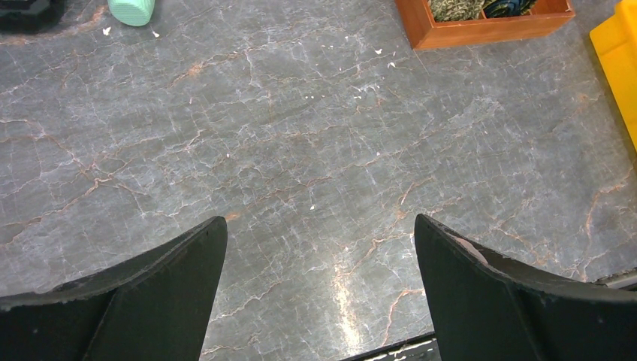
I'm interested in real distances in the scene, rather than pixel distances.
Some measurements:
est. distance the point at x=231, y=241 to the point at x=433, y=207 - 9.5 inches.
depth excess of the point at x=179, y=232 over the point at x=452, y=315 - 8.4 inches.
more distant of the point at x=275, y=306 / the point at x=433, y=207 - The point at x=433, y=207.
the point at x=278, y=133 camera depth - 14.4 inches.
estimated depth of the point at x=583, y=245 - 17.6 inches.
the point at x=231, y=241 distance from lens - 13.0 inches.
